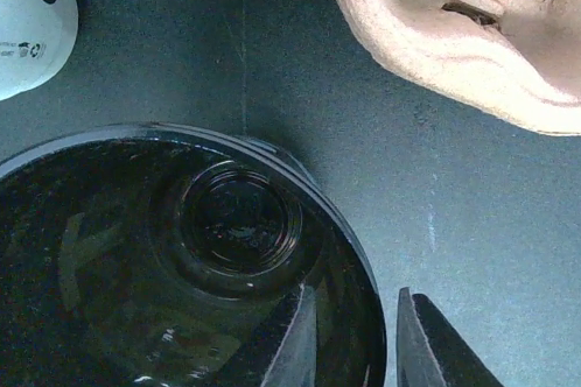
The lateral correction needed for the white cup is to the left.
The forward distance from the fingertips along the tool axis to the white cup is 66 mm.
